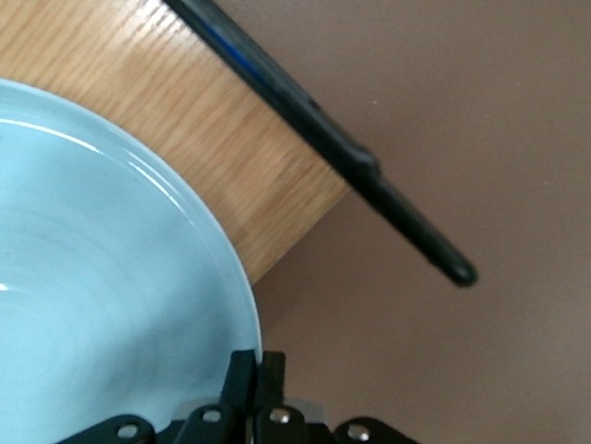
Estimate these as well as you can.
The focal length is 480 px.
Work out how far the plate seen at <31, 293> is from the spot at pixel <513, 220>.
Approx. 0.310 meters
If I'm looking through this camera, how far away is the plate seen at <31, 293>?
Approx. 0.157 meters
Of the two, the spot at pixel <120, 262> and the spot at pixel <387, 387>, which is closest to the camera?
The spot at pixel <120, 262>
